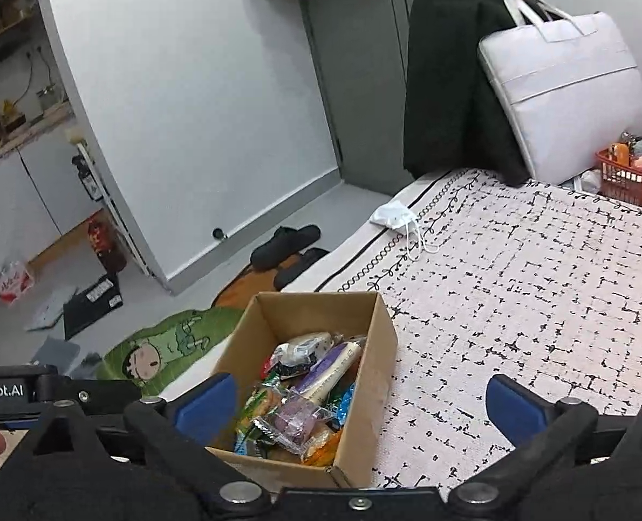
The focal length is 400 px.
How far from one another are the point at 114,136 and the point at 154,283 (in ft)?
2.096

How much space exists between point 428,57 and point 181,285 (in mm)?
1168

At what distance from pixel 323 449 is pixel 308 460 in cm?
1.6

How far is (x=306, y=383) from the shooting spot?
0.374 meters

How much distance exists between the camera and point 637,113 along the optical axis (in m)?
0.575

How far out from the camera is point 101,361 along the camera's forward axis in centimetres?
124.3

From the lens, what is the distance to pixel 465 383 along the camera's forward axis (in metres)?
0.385

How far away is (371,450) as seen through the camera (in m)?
0.329

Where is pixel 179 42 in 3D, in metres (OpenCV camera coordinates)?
(-0.490, -0.733, 1.154)

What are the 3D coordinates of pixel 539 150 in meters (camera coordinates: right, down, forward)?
(0.359, -0.189, 0.584)

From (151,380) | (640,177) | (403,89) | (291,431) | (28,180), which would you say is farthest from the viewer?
(28,180)

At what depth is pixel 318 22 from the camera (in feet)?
4.556

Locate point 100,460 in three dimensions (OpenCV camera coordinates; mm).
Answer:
(-41, 35, 58)

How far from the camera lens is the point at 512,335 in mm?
411

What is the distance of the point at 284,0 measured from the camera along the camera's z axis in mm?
1329

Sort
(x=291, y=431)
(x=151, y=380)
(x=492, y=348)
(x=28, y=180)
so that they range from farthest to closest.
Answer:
(x=28, y=180) → (x=151, y=380) → (x=492, y=348) → (x=291, y=431)

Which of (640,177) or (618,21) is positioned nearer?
(640,177)

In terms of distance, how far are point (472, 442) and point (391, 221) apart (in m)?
0.351

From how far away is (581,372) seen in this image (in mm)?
338

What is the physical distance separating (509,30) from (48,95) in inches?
107.12

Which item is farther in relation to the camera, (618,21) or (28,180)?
(28,180)

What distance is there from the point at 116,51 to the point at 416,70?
954 mm

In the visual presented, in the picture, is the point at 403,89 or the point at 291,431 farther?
the point at 403,89
